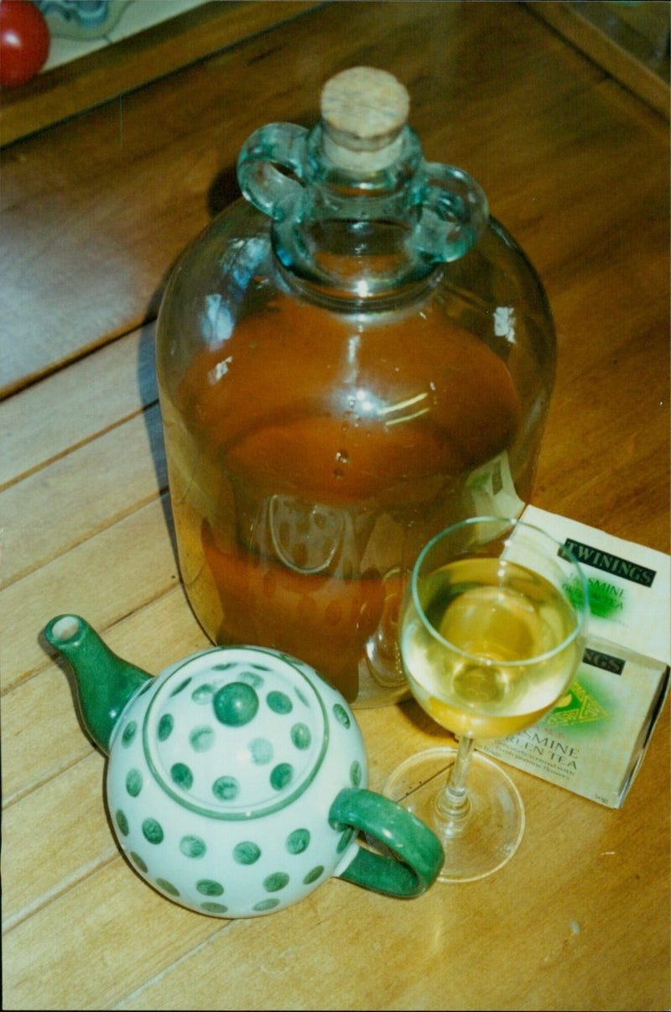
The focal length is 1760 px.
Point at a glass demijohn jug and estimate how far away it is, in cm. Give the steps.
Position in the image: (344, 382)
Endpoints: (304, 659), (385, 73)
Size in pixels = sqrt((385 - 304)^2 + (659 - 73)^2) = 592 px
True size ≈ 25.6 cm
Distance = focal length * true size / size in pixels = 1760 * 25.6 / 592 = 76.1 cm
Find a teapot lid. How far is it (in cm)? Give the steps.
Position in the image: (238, 732)
Endpoints: (145, 754), (341, 706)
Size in pixels = sqrt((341 - 145)^2 + (754 - 706)^2) = 202 px
True size ≈ 8.0 cm
Distance = focal length * true size / size in pixels = 1760 * 8.0 / 202 = 69.7 cm
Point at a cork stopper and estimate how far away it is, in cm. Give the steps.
Position in the image: (363, 118)
Endpoints: (361, 172), (366, 67)
Size in pixels = sqrt((366 - 361)^2 + (172 - 67)^2) = 105 px
True size ≈ 4.0 cm
Distance = focal length * true size / size in pixels = 1760 * 4.0 / 105 = 67.0 cm
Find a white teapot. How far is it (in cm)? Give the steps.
Position in the image: (239, 779)
Endpoints: (44, 630), (421, 892)
Size in pixels = sqrt((421 - 44)^2 + (892 - 630)^2) = 459 px
True size ≈ 18.3 cm
Distance = focal length * true size / size in pixels = 1760 * 18.3 / 459 = 70.2 cm
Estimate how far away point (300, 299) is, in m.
0.73
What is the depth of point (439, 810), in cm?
81.4
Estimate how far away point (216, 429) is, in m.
0.78
